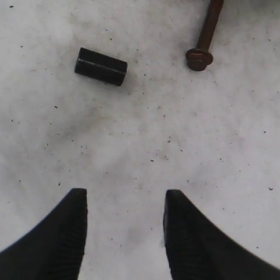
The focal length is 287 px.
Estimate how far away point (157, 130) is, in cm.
21.3
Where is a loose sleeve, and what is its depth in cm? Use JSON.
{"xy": [100, 66], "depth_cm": 19.2}
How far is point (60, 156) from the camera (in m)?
0.195
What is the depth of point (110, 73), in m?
0.194
